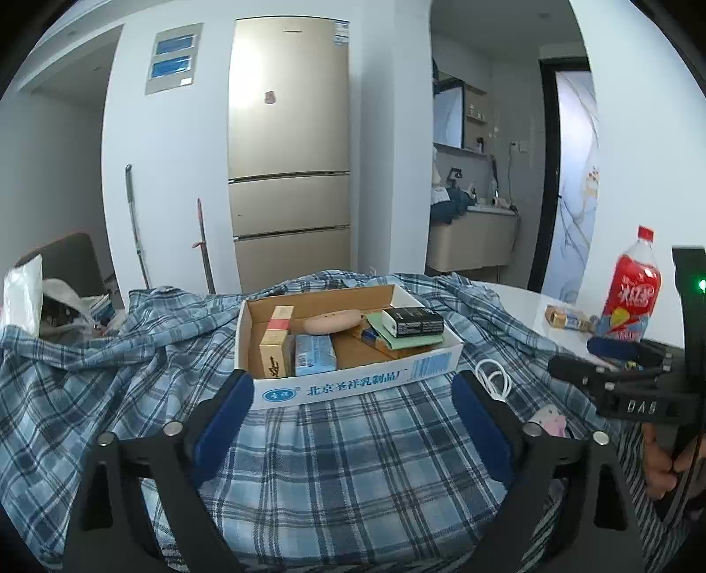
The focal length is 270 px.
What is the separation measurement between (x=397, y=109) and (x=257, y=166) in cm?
75.0

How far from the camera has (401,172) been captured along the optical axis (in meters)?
1.257

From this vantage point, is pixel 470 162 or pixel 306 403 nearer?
pixel 306 403

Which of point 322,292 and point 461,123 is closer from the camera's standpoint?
point 322,292

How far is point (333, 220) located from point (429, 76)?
3.266 ft

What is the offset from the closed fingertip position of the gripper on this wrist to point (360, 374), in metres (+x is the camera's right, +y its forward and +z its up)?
(0.007, 0.118, -0.038)

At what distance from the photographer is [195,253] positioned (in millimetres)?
1446

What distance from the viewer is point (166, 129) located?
1.071m

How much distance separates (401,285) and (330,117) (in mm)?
921

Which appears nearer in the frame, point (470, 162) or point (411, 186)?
point (411, 186)

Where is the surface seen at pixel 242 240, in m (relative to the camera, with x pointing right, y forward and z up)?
(-0.468, 1.066, 0.240)

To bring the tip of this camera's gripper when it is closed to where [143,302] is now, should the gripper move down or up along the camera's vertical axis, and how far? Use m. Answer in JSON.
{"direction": "up", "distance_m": 0.026}

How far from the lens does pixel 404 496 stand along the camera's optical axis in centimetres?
15.9

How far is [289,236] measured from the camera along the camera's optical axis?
1.128 m

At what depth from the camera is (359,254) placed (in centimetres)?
183.3

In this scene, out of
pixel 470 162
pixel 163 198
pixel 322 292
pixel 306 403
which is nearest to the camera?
pixel 306 403

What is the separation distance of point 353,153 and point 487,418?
1.776 m

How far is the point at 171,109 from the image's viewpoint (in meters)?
1.026

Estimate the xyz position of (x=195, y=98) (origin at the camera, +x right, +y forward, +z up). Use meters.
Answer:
(-0.920, 1.055, 1.159)

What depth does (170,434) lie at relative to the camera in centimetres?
6.2

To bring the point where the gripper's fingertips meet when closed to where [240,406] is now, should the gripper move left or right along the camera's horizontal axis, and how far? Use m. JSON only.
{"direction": "left", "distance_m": 0.043}

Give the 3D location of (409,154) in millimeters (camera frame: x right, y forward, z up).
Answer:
(287, 1229, 729)

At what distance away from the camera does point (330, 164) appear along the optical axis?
1.059m

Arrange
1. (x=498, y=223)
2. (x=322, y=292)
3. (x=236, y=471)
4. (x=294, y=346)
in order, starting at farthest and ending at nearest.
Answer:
(x=498, y=223), (x=322, y=292), (x=294, y=346), (x=236, y=471)

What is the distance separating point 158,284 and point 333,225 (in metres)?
1.213

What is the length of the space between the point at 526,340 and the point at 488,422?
0.953 ft

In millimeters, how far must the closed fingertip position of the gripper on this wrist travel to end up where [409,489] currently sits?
125
